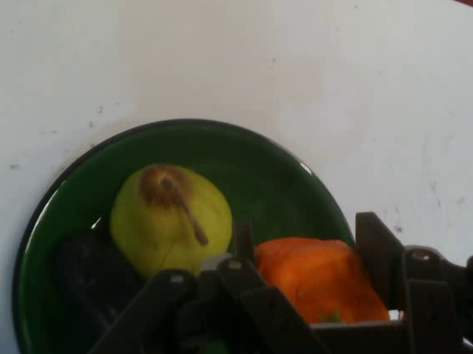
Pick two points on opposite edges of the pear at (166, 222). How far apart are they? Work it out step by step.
Real size ≈ 7.2 cm
Endpoints: (124, 254), (215, 186)
Size in the image = √((215 - 124)² + (254 - 186)²) = 114 px
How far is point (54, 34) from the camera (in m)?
0.398
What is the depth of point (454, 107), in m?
0.431
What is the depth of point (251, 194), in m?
0.376
